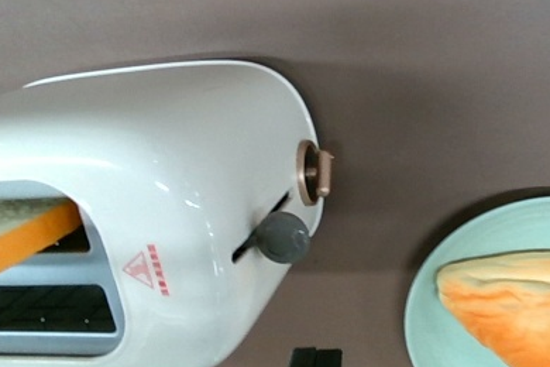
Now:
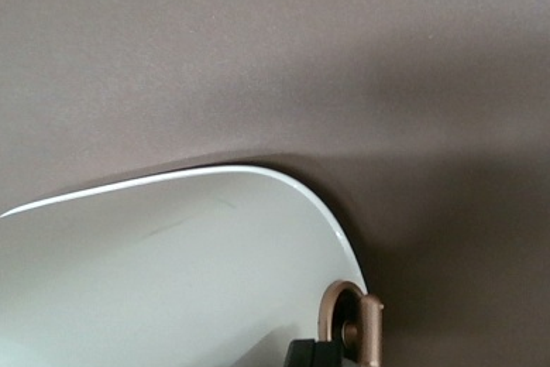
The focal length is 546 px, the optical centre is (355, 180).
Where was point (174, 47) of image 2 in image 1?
out of view
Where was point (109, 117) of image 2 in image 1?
[129, 17]
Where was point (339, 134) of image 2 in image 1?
[308, 47]
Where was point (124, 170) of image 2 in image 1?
[137, 59]
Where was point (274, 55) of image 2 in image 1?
out of view
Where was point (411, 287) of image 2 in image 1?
[345, 154]
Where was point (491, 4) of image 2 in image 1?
out of view
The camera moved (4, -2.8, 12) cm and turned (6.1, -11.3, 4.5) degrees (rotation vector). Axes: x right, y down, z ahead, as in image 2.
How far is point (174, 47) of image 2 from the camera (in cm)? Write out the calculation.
In image 1: out of view, so can't triangulate
Depth by eye ≈ 24.5 cm
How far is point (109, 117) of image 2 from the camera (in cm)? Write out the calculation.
In image 1: (129, 17)
Lens distortion: small
Corrected for the turn = (129, 17) rotated by (-6.1, 11.3, -4.5) degrees = (242, 99)
Parallax in x = 242 - 109 = 133 px
Pixels from centre = 242 - 355 = -113 px
Depth = (focal length · move right - pixels from centre · move ahead) / parallax = (546 · 4 - (-113) · 12) / 133 = (2184 - (-1356)) / 133 = 3540 / 133 = 26.6 cm
